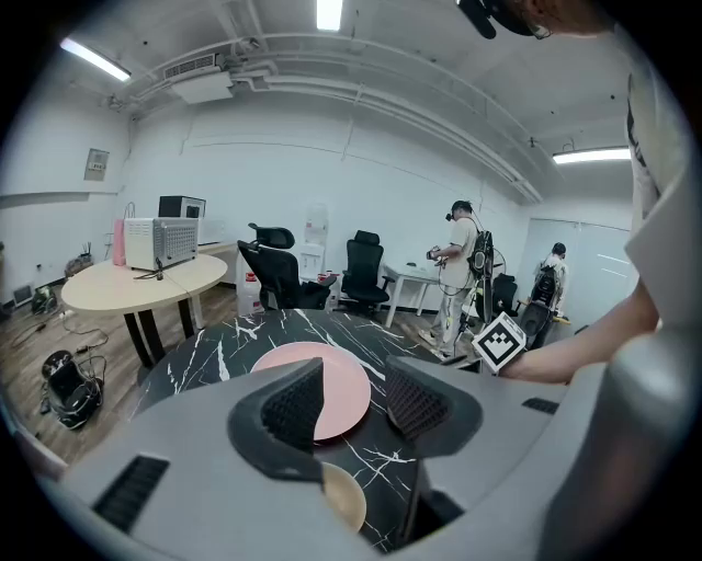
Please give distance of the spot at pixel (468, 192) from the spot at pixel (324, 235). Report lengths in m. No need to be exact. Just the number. 2.5
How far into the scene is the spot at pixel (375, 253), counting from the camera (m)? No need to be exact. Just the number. 2.2
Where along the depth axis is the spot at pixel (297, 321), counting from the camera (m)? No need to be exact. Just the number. 0.6
